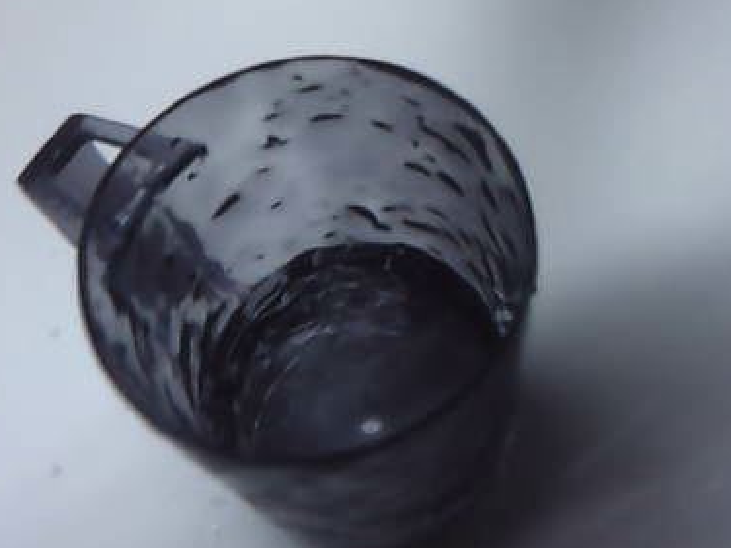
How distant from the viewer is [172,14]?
0.984 feet

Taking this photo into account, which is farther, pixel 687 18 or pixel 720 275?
pixel 687 18

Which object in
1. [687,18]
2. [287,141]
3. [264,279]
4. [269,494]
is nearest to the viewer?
[269,494]

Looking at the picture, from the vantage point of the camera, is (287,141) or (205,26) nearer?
(287,141)

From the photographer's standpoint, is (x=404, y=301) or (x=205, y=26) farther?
(x=205, y=26)

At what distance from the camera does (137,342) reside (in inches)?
6.46

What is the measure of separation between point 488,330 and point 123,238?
96mm

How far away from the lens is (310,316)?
0.230 metres

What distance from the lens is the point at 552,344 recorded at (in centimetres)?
23.4

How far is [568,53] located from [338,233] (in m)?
0.114

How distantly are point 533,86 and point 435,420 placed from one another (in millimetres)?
169

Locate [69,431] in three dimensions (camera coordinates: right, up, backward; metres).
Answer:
(-0.077, -0.041, -0.239)

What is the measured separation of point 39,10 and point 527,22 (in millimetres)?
163

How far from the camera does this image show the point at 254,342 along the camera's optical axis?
0.737 ft

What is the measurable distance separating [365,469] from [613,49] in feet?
0.624

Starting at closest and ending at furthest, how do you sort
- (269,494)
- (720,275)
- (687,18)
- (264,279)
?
(269,494), (264,279), (720,275), (687,18)

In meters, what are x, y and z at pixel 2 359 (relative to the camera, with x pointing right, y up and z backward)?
(-0.098, -0.023, -0.250)

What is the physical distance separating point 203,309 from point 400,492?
0.221 ft

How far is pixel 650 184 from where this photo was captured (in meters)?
0.252

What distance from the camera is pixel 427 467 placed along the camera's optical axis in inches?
5.84

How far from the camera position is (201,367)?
0.200 m

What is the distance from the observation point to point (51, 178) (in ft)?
0.582

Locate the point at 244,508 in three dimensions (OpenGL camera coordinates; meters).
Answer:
(-0.030, -0.058, -0.224)
